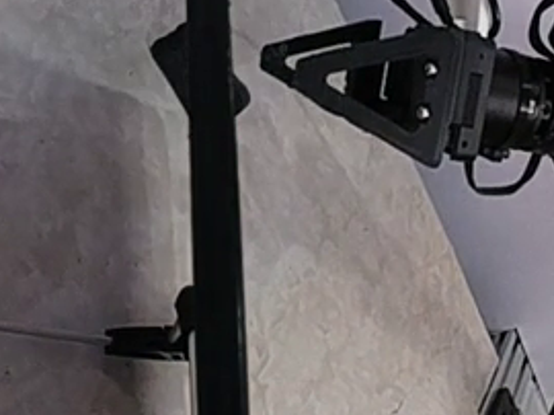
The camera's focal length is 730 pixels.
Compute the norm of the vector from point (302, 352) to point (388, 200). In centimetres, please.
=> about 23.4 cm
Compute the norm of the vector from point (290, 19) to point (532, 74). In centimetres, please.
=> about 32.2 cm
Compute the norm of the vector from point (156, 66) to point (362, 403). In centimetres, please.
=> about 28.9 cm
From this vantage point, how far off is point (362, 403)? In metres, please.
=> about 0.536 m
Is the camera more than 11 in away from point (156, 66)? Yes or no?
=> yes
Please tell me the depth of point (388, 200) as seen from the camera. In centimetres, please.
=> about 68.6 cm
